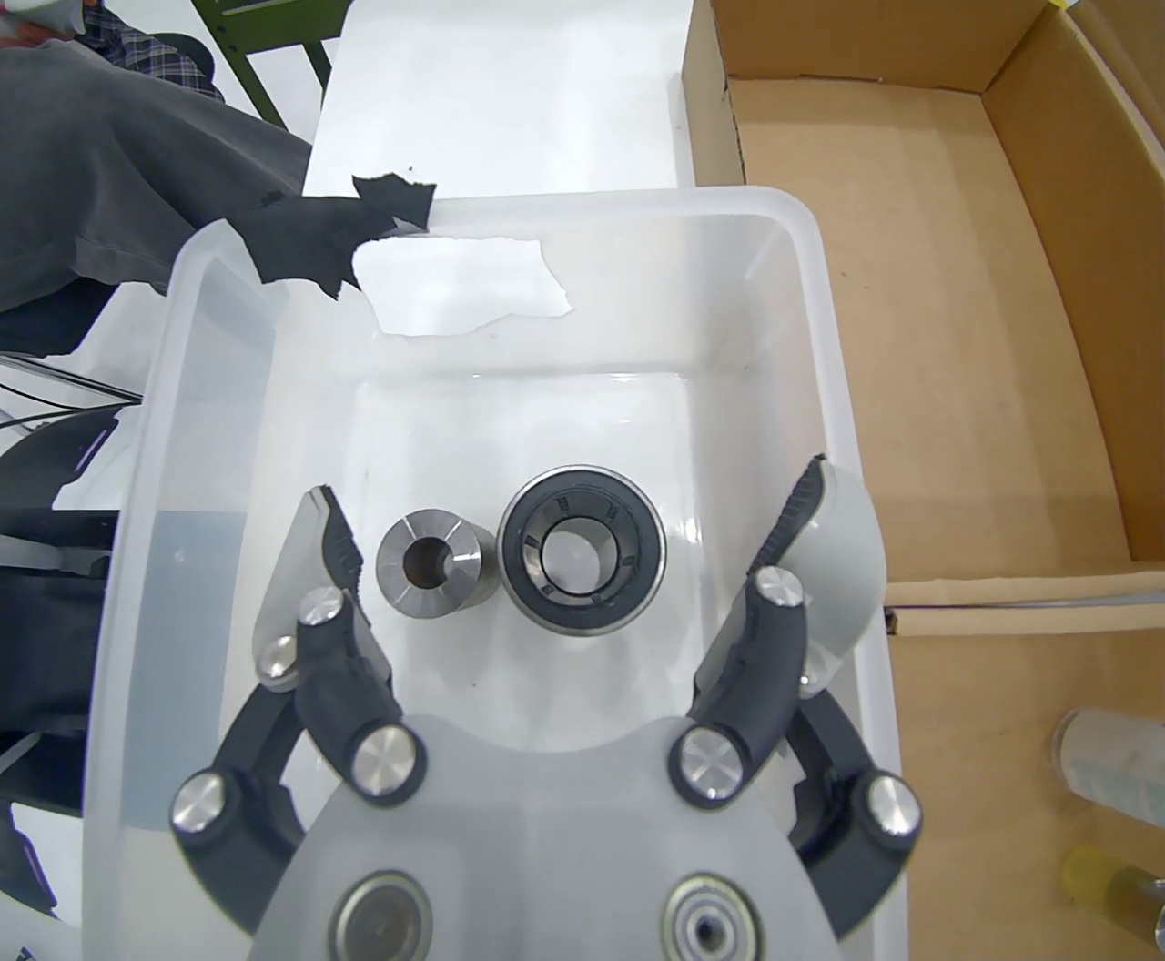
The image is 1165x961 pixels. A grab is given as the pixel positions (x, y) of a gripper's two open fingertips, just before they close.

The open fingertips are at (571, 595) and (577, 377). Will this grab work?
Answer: No

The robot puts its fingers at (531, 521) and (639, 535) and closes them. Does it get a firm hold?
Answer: No

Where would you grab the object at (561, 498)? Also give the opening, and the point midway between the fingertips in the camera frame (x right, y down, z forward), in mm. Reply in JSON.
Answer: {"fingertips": [[481, 556], [682, 545]], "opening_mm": 73, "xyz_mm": [5, 31, 158]}

